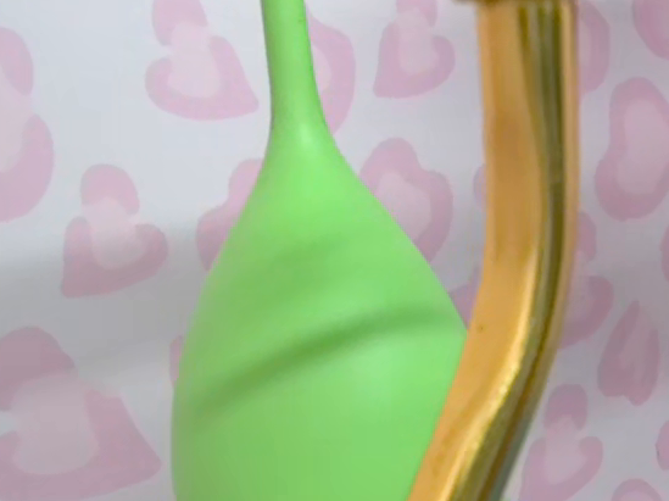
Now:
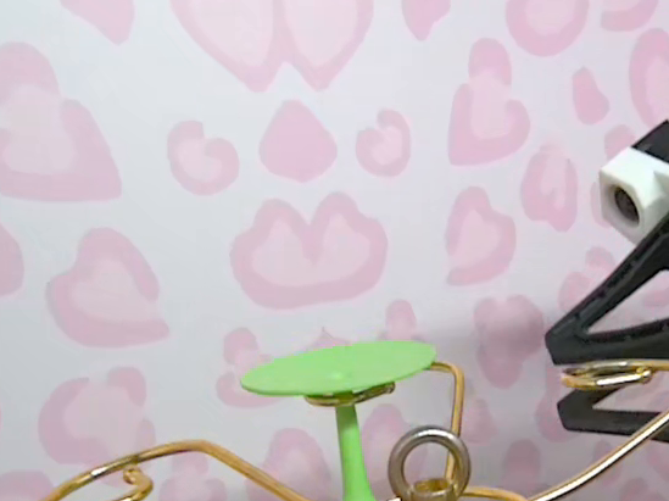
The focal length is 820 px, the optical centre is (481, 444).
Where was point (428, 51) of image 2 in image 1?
out of view
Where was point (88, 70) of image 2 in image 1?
out of view
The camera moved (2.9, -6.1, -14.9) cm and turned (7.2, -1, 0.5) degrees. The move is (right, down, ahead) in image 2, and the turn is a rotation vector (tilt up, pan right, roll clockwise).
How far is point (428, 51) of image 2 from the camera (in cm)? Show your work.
Match in image 1: out of view, so can't triangulate
Estimated depth ≈ 53.1 cm
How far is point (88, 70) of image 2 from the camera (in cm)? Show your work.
Match in image 1: out of view, so can't triangulate
Estimated depth ≈ 43.3 cm
